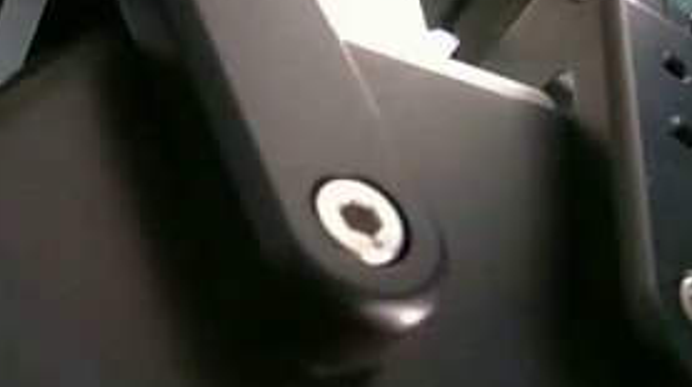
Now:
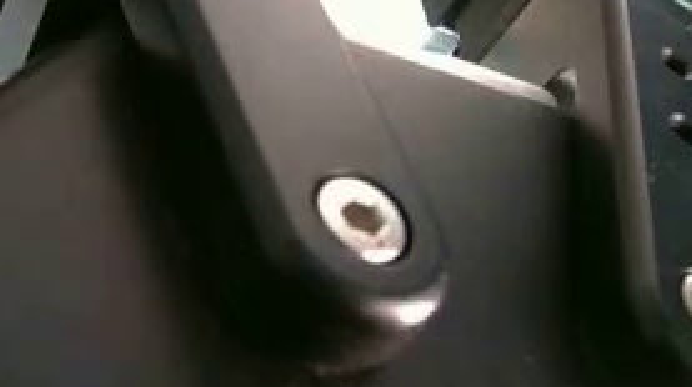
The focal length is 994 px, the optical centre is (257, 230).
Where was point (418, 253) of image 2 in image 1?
on the gripper
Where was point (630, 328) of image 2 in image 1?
on the gripper
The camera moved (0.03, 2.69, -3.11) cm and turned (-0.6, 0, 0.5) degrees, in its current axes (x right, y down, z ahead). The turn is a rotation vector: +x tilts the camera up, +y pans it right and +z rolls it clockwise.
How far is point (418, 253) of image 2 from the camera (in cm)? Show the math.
In image 1: it moves with the camera, so can't triangulate
Estimated depth ≈ 7.6 cm
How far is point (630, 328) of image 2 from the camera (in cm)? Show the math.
In image 1: it moves with the camera, so can't triangulate
Estimated depth ≈ 8.5 cm
